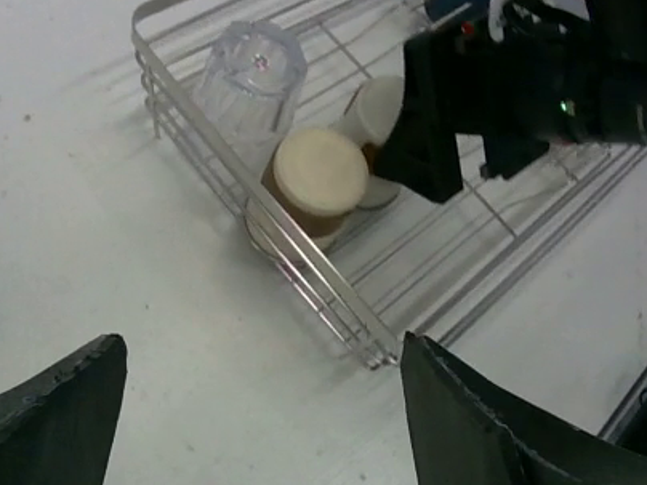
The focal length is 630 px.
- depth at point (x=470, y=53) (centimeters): 35.1
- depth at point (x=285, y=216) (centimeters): 38.9
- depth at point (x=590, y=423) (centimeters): 53.1
